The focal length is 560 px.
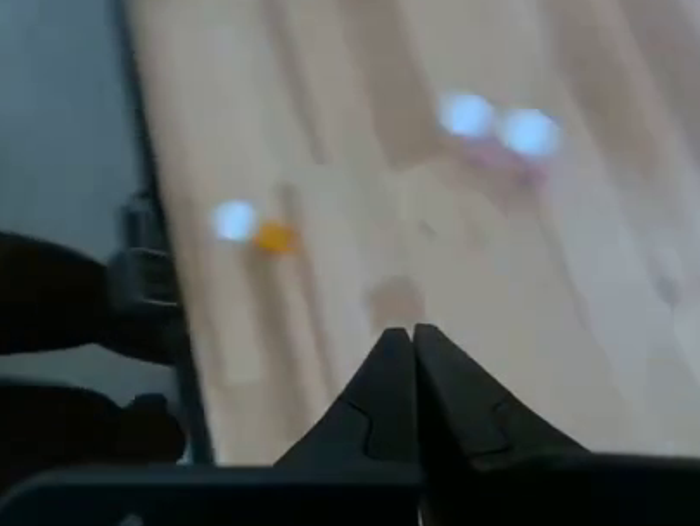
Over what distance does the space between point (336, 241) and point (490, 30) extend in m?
0.19

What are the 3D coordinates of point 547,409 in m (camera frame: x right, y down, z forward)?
(0.120, 0.089, 0.343)

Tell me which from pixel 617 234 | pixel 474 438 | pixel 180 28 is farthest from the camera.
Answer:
pixel 180 28

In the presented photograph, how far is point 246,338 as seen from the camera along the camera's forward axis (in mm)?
422

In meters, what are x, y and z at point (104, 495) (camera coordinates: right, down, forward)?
(-0.015, 0.015, 0.035)

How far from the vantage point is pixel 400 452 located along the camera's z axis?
0.06 m

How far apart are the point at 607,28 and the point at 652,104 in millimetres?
63

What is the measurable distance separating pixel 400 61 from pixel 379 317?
0.19m

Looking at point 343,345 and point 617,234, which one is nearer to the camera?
point 617,234

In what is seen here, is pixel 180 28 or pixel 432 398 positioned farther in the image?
pixel 180 28

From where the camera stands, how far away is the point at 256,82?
0.46m

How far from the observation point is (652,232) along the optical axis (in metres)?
0.34

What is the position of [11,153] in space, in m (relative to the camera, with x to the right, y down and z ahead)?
(-0.942, -0.305, 1.541)

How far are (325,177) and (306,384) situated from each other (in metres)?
0.15

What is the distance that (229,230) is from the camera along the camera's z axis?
1.221ft

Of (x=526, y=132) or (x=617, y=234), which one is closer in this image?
(x=526, y=132)

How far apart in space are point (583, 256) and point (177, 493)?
1.162ft

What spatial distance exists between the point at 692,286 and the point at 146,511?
0.36 metres

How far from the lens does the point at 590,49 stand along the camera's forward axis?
373 mm

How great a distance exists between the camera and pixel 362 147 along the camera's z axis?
1.371 feet

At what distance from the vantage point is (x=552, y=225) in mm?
362

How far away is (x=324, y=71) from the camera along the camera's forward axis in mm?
441

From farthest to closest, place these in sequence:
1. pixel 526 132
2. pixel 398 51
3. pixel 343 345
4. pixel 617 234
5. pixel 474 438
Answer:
pixel 398 51, pixel 343 345, pixel 617 234, pixel 526 132, pixel 474 438
